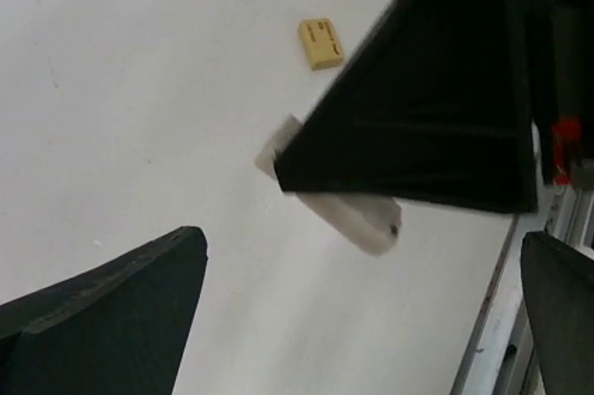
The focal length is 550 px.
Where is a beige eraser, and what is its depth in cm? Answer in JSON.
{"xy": [318, 35], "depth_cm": 36.8}
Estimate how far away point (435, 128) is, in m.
0.147
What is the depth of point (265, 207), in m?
0.327
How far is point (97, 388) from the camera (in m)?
0.094
